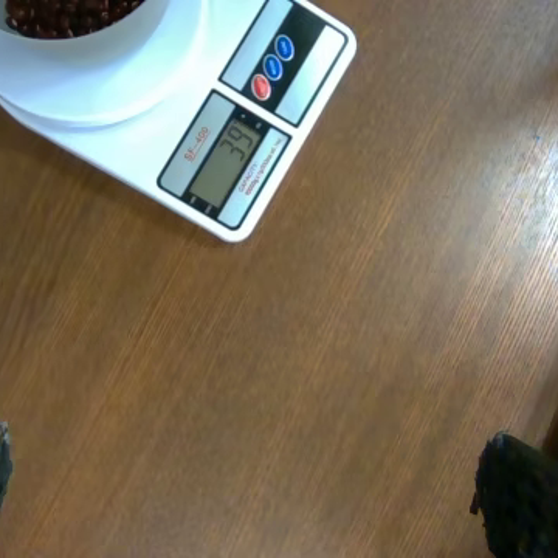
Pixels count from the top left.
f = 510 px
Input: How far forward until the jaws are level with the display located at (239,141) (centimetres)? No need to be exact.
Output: Approximately 23 centimetres.
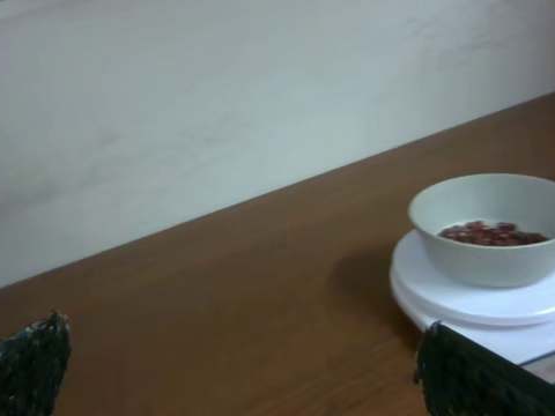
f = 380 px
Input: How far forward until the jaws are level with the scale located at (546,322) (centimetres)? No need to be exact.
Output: Approximately 13 centimetres.
